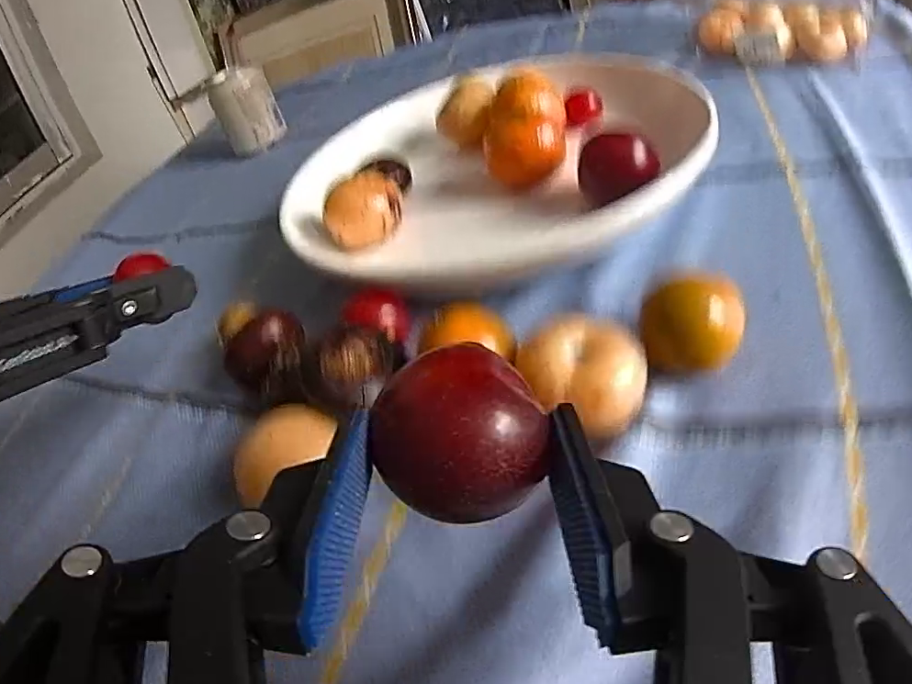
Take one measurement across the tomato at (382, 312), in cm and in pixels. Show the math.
True size ≈ 2.9 cm
Edge pixels: (348, 299), (408, 323)
Apparent size = sqrt((408 - 348)^2 + (323 - 299)^2) = 65 px
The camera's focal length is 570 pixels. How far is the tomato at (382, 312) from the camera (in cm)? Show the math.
Distance = focal length * true size / apparent size = 570 * 2.9 / 65 = 25.4 cm
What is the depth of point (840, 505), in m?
0.133
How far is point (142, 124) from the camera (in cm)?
139.6
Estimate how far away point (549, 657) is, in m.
0.131
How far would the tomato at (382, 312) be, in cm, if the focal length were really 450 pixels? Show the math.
Distance = focal length * true size / apparent size = 450 * 2.9 / 65 = 20.1 cm
